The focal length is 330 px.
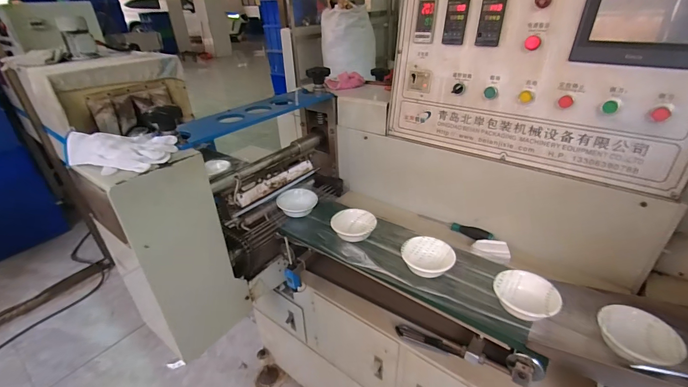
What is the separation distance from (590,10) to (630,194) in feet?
1.20

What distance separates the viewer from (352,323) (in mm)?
900

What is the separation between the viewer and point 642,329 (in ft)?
1.83

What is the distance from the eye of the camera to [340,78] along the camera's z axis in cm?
108.7

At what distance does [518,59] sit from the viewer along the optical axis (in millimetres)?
715

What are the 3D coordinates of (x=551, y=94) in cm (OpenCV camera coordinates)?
(43.4, -20.8, 69.7)

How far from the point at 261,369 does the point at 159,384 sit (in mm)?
427

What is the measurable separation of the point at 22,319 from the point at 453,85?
235.9 cm

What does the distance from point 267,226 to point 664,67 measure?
89.2cm

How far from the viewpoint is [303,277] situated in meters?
0.94

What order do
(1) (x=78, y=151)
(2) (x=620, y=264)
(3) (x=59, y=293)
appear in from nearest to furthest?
1. (1) (x=78, y=151)
2. (2) (x=620, y=264)
3. (3) (x=59, y=293)

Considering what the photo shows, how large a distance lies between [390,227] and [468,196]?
221mm

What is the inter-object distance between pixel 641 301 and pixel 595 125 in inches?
13.61

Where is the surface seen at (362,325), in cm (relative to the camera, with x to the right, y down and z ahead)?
(4.9, 34.9, 87.8)

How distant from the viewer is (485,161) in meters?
0.83

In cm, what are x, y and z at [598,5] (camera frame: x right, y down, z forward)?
(46.9, -34.7, 61.3)

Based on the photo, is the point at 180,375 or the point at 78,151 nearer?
the point at 78,151

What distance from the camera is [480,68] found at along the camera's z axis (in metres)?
0.77

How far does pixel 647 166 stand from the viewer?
0.64m

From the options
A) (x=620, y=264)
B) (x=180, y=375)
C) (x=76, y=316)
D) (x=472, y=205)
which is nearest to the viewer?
(x=620, y=264)

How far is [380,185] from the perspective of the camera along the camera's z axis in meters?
1.07

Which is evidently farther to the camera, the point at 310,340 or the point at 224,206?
the point at 310,340

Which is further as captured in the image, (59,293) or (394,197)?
(59,293)
